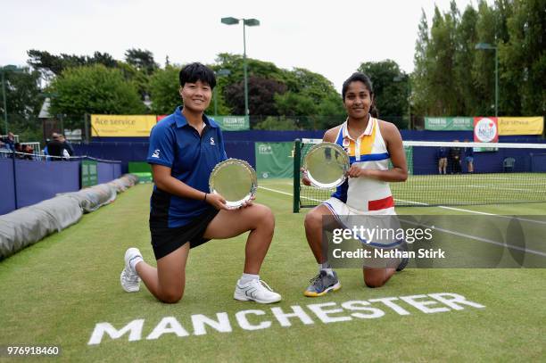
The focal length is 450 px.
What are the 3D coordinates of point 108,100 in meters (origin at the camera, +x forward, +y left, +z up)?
(46.94, 17.32, 8.54)

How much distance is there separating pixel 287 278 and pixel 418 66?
46656 mm

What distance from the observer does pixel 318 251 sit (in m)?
4.06

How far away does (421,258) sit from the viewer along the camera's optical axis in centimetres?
533

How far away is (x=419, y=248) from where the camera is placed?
600 centimetres

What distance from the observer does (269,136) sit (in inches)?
1227

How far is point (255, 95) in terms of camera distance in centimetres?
6619

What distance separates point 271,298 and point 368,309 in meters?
0.78

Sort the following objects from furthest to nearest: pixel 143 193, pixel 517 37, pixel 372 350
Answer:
1. pixel 517 37
2. pixel 143 193
3. pixel 372 350

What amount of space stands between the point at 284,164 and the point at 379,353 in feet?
88.7

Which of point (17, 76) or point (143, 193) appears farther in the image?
point (17, 76)

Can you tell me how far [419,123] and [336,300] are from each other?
31288 millimetres

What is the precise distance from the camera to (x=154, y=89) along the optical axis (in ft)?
156

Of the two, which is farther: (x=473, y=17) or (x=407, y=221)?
(x=473, y=17)

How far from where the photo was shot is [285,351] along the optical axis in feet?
8.98

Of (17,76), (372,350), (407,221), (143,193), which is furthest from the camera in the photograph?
(17,76)

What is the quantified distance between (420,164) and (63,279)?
2677cm

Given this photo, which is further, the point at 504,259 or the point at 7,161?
the point at 7,161

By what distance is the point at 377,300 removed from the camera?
3.72 meters

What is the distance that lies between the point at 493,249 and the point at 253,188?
12.2ft

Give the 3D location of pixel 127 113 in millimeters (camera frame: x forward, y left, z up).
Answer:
(47656, 15582, 7243)

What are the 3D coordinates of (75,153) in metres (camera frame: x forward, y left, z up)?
(26.67, 11.81, 1.65)

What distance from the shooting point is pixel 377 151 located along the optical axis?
13.3 ft
